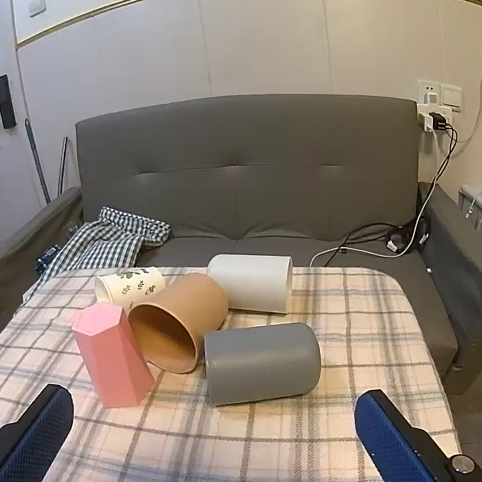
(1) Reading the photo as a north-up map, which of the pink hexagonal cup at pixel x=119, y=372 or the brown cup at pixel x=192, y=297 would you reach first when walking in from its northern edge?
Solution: the brown cup
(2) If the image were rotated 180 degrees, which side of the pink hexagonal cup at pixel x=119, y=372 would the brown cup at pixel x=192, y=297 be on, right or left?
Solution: left
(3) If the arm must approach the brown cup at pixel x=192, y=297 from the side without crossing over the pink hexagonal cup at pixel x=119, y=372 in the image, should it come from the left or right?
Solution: right
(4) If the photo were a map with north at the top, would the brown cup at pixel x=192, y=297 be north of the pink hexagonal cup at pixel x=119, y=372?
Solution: yes
